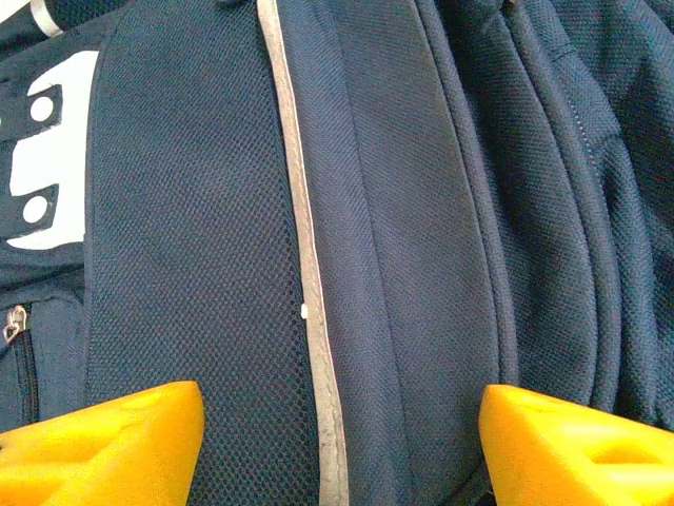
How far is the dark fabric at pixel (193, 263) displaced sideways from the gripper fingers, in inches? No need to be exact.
Close to 2 in left.
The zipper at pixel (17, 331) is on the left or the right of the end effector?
The answer is left.
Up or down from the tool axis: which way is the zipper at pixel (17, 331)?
The gripper should go down.
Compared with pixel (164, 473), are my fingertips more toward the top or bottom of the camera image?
The fingertips are closer to the top edge than pixel (164, 473).
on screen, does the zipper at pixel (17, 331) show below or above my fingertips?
The zipper at pixel (17, 331) appears above the fingertips in the image.
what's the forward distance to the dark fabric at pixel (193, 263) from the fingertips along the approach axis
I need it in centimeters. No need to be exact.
Close to 5 cm.
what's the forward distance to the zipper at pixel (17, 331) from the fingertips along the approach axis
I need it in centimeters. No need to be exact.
Around 9 cm forward.
